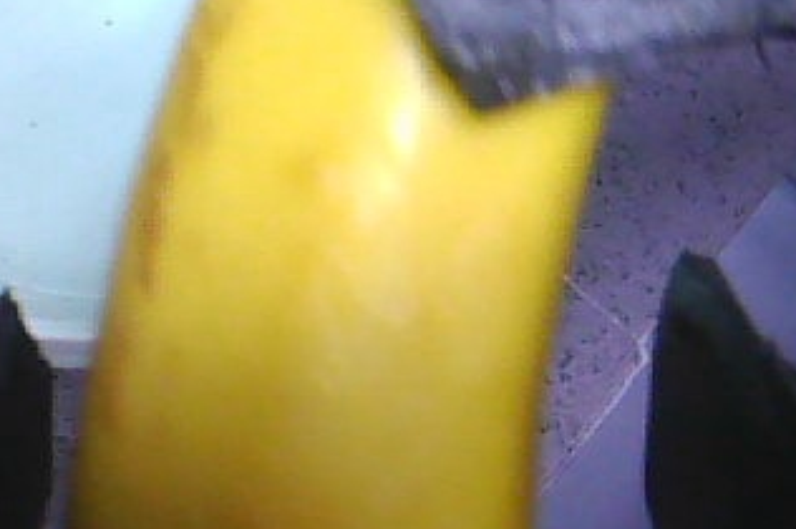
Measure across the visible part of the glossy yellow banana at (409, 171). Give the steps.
Actual size ≈ 3.6 cm
Edges: (150, 153), (582, 183)
Apparent size = sqrt((582 - 150)^2 + (183 - 153)^2) = 433 px
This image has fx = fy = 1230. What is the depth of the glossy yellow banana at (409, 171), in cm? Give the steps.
Distance from the camera = focal length * actual size / apparent size = 1230 * 3.6 / 433 = 10.2 cm
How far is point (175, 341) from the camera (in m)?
0.10
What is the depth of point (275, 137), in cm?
9.7
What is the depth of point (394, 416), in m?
0.10
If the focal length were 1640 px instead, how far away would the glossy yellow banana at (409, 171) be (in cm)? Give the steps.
Distance from the camera = focal length * actual size / apparent size = 1640 * 3.6 / 433 = 13.6 cm
